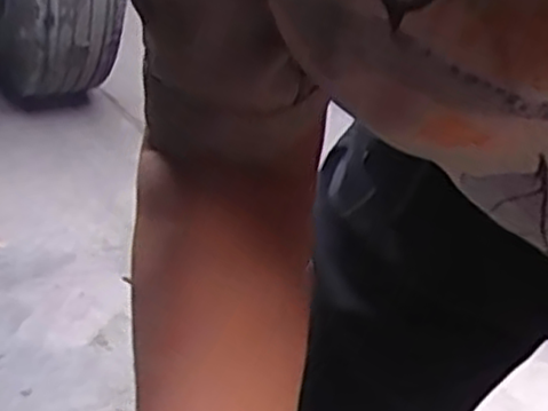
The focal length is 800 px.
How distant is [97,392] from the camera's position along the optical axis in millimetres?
1417

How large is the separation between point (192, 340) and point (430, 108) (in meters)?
0.13

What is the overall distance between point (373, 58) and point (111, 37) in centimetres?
186.8

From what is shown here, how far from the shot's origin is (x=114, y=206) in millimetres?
1980

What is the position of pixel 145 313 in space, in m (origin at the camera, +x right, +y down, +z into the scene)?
(-0.055, 0.046, 0.338)

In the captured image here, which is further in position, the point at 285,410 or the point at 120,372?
the point at 120,372

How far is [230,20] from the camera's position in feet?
0.98

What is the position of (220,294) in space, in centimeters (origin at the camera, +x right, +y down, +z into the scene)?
(-2.2, 3.7, 33.0)

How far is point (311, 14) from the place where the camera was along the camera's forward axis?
28.5 centimetres

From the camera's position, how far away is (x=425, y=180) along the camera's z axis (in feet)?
1.71

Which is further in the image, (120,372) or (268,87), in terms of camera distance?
(120,372)

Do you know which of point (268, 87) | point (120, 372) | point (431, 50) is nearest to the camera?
point (431, 50)

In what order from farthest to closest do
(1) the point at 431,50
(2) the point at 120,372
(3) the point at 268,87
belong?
(2) the point at 120,372 → (3) the point at 268,87 → (1) the point at 431,50

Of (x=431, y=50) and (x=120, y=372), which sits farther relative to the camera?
(x=120, y=372)

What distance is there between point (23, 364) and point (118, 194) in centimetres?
66.7

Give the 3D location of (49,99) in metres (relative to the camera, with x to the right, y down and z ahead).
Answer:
(-0.644, -0.306, 2.266)

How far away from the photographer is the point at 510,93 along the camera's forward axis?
9.85 inches

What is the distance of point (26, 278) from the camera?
1.70m

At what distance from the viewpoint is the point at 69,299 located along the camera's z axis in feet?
5.42

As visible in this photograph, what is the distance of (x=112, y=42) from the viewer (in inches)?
81.62

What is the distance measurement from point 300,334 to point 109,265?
4.811 ft

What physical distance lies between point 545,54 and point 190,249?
0.527ft

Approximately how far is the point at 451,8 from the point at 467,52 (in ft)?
0.04
